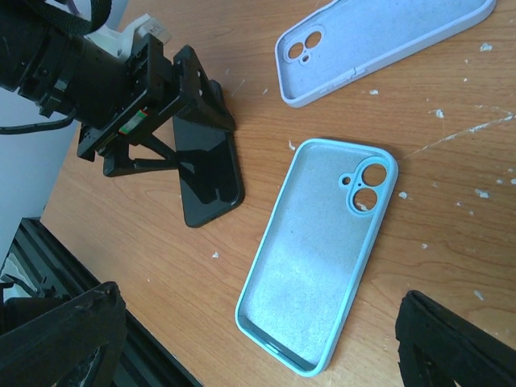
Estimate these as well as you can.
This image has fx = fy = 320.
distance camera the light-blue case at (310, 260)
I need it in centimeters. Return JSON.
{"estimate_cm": 21.8}
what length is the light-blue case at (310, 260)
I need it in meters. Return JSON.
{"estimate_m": 0.152}
